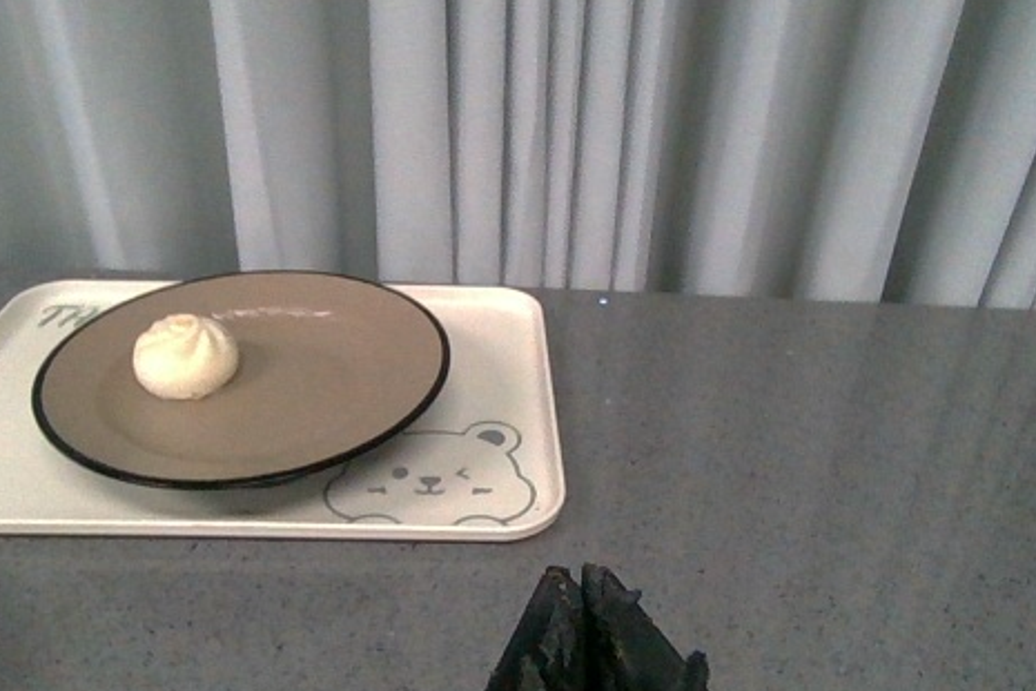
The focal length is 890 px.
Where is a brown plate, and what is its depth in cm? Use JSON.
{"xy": [341, 353], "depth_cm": 55.2}
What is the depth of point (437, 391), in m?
0.47
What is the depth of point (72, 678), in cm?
36.7
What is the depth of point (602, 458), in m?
0.51
